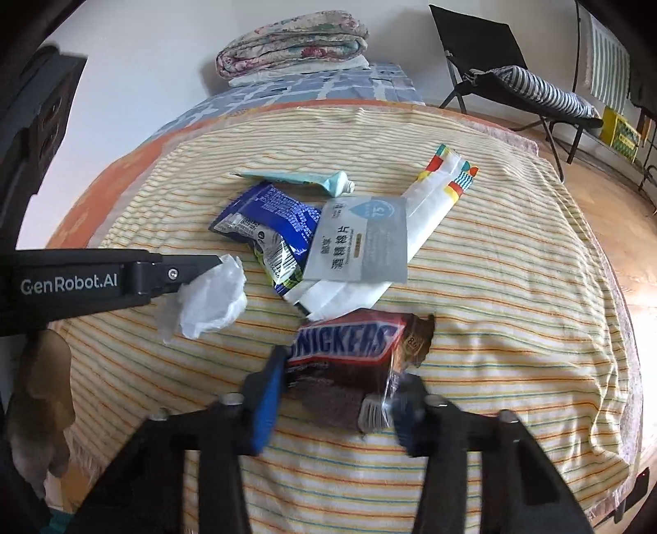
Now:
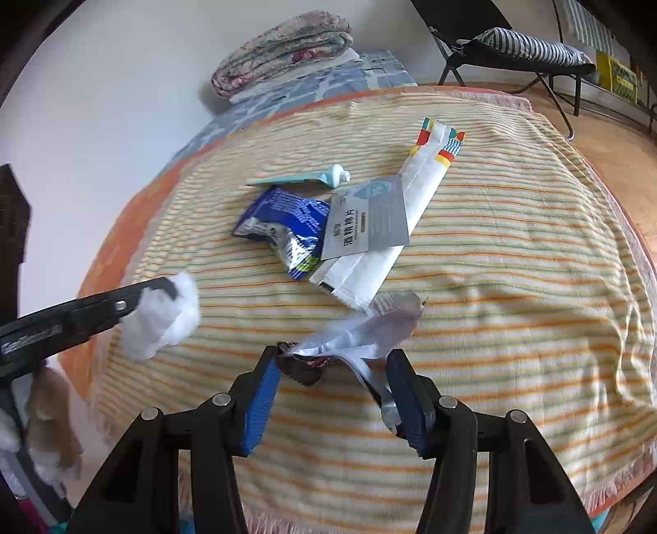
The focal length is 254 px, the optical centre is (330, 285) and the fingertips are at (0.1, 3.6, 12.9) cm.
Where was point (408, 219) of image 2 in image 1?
[408, 251]
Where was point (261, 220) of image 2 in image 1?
[248, 219]
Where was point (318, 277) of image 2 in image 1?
[293, 296]
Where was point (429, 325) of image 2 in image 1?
[428, 371]
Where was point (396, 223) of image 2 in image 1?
[395, 254]
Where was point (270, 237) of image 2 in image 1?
[256, 242]
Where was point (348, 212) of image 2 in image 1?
[341, 228]
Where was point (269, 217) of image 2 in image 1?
[258, 217]
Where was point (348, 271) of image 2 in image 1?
[328, 296]
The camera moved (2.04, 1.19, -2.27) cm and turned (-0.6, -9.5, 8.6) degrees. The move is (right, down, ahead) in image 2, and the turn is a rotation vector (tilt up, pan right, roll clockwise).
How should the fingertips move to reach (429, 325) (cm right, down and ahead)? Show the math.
Match in image 1: (428, 371)
Lens distortion: small
Without the rotation = (428, 371) rotated by (0.6, 9.5, -8.6) degrees = (493, 355)
Disparity in x = 493 - 429 = 64 px
Pixels from centre = 493 - 330 = 163 px
Depth = (focal length * move right - pixels from centre * move ahead) / disparity = (254 * 2.04 - 163 * (-2.27)) / 64 = (518.16 - (-370.01)) / 64 = 888.17 / 64 = 13.9 cm
Right of the camera ~ 5.8 cm
Down from the camera ~ 2.3 cm
Offset = (right, down, depth) - fingertips = (5.8, 2.3, 13.9) - (0.1, 3.6, 12.9) = (5.7, -1.3, 1.0) cm
Between the fingers? no
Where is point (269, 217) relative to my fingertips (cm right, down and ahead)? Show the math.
Match in image 1: (258, 217)
Lens distortion: small
Without the rotation = (258, 217) rotated by (0.6, 9.5, -8.6) degrees = (292, 225)
Disparity in x = 292 - 269 = 23 px
Pixels from centre = 292 - 330 = -38 px
Depth = (focal length * move right - pixels from centre * move ahead) / disparity = (254 * 2.04 - (-38) * (-2.27)) / 23 = (518.16 - 86.26) / 23 = 431.9 / 23 = 18.8 cm
Right of the camera ~ -4.8 cm
Down from the camera ~ -5.3 cm
Offset = (right, down, depth) - fingertips = (-4.8, -5.3, 18.8) - (0.1, 3.6, 12.9) = (-4.9, -8.9, 5.9) cm
Between the fingers? no
